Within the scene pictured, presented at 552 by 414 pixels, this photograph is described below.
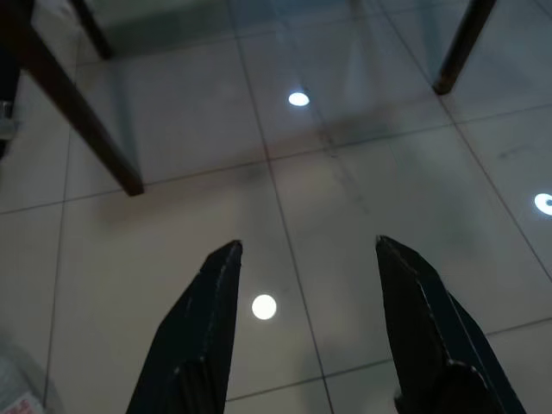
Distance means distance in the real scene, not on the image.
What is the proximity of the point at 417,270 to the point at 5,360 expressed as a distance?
2.906 ft

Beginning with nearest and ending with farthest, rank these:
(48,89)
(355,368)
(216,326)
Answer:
(216,326)
(48,89)
(355,368)

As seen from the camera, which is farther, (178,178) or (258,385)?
(178,178)

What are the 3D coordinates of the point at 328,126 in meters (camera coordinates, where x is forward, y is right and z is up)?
(0.990, 0.138, 0.224)

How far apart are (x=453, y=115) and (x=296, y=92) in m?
0.461

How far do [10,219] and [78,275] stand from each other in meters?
0.261

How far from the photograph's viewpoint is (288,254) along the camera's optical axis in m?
0.819

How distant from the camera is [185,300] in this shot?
0.263 ft

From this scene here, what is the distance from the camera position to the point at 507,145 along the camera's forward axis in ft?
3.112

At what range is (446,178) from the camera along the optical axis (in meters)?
0.905

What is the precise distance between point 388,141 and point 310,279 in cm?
44.5

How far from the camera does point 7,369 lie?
2.212 feet

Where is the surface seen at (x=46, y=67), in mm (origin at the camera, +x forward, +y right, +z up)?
(544, -367, 216)

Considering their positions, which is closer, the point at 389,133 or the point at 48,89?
the point at 48,89

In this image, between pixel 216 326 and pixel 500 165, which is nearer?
pixel 216 326

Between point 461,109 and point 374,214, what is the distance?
1.462 ft

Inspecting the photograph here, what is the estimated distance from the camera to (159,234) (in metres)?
0.847

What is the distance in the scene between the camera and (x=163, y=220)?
864 mm

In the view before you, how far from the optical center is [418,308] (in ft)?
0.261

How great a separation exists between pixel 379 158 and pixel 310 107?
0.841 feet

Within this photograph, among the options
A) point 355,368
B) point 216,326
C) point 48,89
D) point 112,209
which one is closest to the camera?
point 216,326

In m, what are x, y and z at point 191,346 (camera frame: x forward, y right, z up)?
(0.068, -0.017, -0.028)

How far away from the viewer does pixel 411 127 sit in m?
0.982
